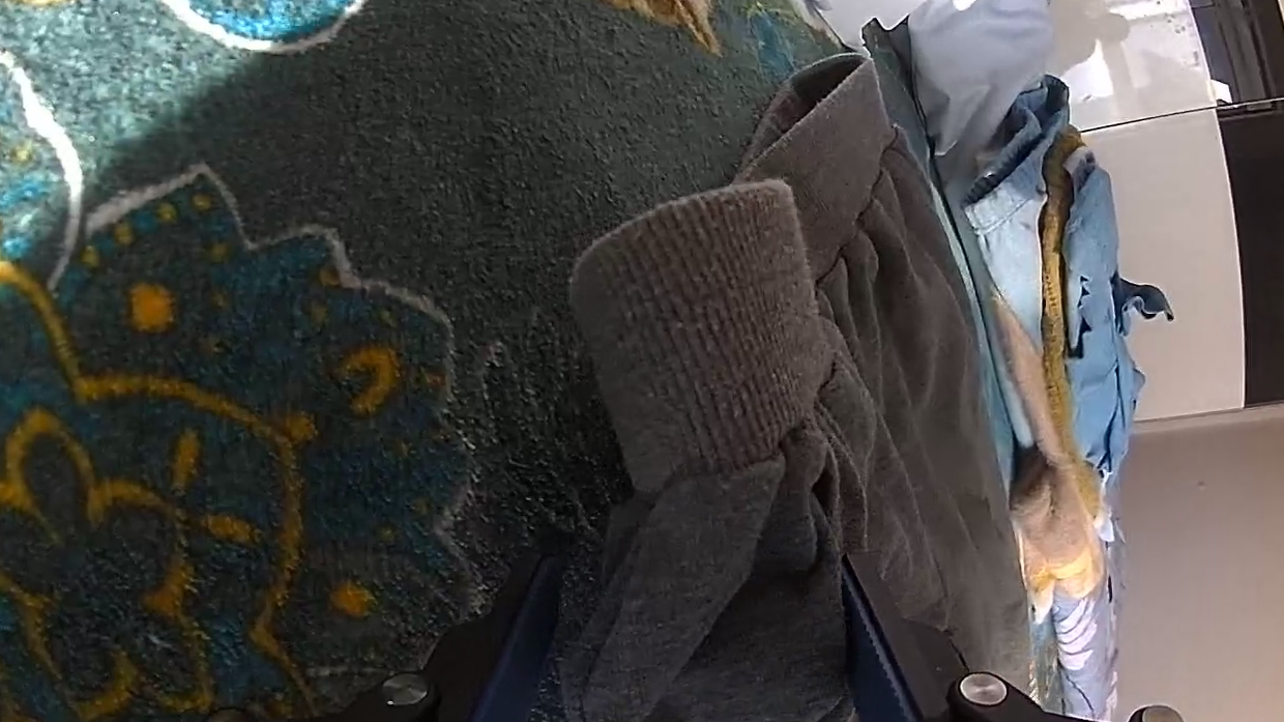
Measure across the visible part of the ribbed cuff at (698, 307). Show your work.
True size: about 4.4 cm
Opposite edges: (669, 204), (743, 464)
Size in pixels = sqrt((743 - 669)^2 + (464 - 204)^2) = 270 px
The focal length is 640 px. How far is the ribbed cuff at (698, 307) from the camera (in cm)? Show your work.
Depth = focal length * true size / size in pixels = 640 * 4.4 / 270 = 10.4 cm
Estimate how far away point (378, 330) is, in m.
0.104
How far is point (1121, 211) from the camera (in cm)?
148.0
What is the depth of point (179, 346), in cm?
7.4
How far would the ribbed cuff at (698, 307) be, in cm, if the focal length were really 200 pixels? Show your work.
Depth = focal length * true size / size in pixels = 200 * 4.4 / 270 = 3.3 cm
